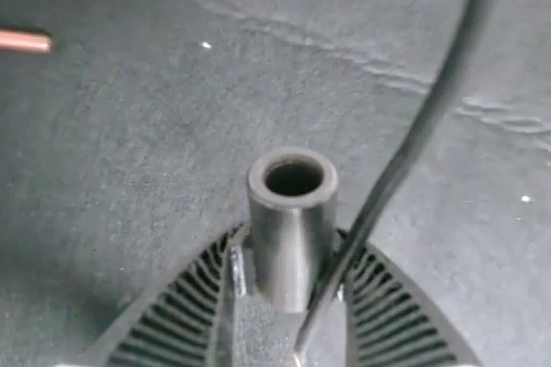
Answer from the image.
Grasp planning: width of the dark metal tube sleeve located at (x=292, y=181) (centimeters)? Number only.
1.9

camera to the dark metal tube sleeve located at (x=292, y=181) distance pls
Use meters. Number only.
0.117

